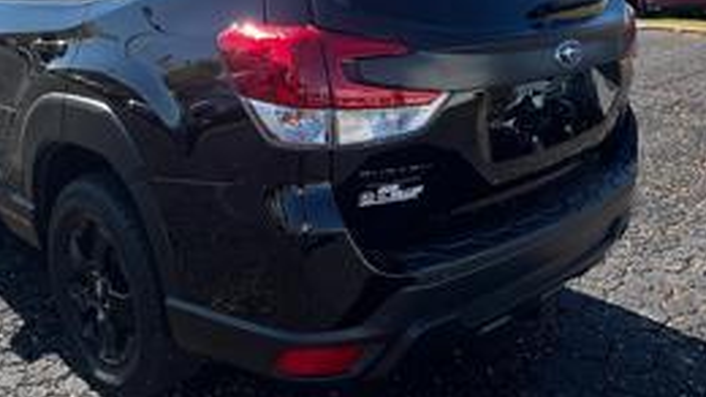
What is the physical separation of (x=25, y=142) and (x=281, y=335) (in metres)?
1.35

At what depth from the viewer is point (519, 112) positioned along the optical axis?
2.28 metres

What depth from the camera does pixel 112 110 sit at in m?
2.23

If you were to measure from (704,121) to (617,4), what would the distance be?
4.65 meters

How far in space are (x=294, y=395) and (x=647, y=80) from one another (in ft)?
24.6

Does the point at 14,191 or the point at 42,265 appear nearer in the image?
the point at 14,191

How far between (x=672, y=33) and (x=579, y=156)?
39.2ft

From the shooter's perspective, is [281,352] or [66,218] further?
[66,218]

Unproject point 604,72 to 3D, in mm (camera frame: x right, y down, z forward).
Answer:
(883, -468, 2752)

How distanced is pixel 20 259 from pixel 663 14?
16393mm

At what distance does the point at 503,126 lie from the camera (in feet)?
7.31

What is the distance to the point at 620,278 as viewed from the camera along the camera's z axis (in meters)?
3.87

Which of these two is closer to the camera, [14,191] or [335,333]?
[335,333]

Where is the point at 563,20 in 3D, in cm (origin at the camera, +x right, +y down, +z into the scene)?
(69, -60, 252)

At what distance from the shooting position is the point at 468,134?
2100 mm

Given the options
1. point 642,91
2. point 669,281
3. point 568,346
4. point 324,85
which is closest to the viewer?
point 324,85

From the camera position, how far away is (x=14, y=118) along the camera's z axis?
9.07 feet

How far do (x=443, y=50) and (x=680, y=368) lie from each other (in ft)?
6.00

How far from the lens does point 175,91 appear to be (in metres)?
2.05

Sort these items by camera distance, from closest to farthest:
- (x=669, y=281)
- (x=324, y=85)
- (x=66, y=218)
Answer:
1. (x=324, y=85)
2. (x=66, y=218)
3. (x=669, y=281)

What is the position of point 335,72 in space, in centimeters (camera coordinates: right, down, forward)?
(-5, -32, 183)

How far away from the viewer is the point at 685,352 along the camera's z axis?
3256mm

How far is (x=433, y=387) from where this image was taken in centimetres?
288
